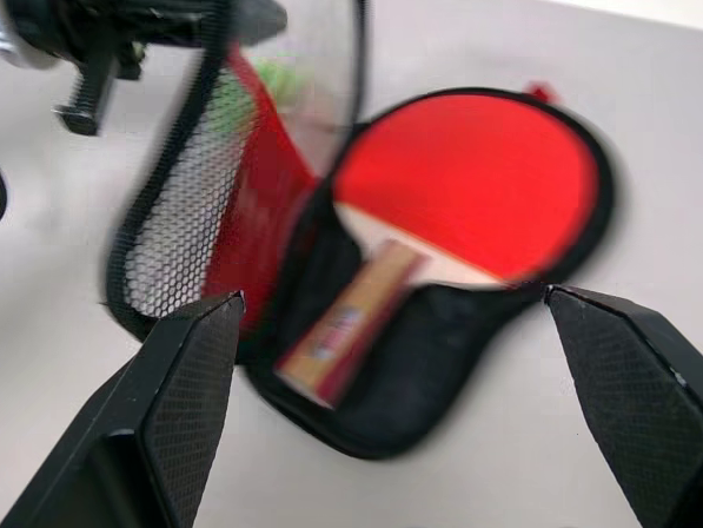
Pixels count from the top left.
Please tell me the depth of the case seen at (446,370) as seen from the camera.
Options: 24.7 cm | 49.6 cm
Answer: 24.7 cm
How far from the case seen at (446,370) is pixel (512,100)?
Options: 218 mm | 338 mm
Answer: 218 mm
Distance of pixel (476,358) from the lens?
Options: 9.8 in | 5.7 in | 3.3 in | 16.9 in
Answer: 9.8 in
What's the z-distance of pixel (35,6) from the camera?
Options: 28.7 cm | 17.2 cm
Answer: 17.2 cm
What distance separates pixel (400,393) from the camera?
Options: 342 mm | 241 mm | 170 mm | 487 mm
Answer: 241 mm
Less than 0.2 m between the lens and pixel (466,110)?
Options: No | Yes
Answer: No
